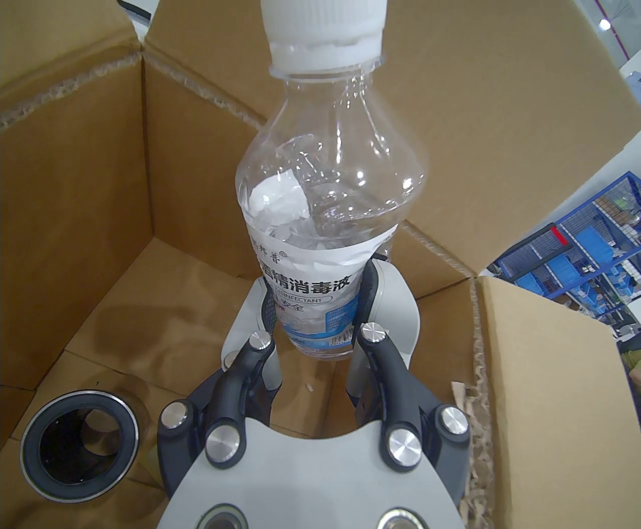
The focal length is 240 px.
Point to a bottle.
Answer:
(330, 210)

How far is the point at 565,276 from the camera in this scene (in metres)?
2.521

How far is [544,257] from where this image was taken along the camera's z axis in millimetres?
2708

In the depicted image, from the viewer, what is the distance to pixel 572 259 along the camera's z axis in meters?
2.531
